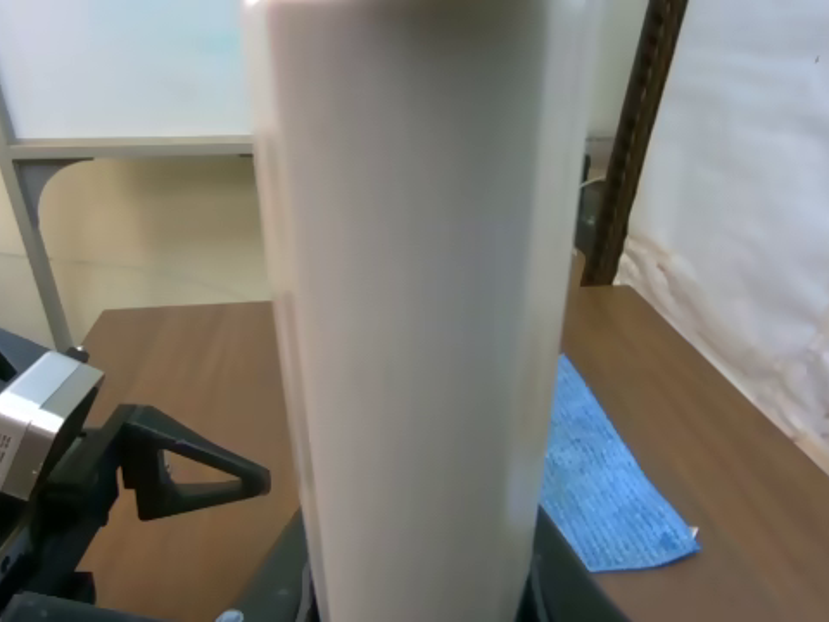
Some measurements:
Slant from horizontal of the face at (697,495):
0 deg
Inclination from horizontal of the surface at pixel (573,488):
1 deg
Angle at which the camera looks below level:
29 deg
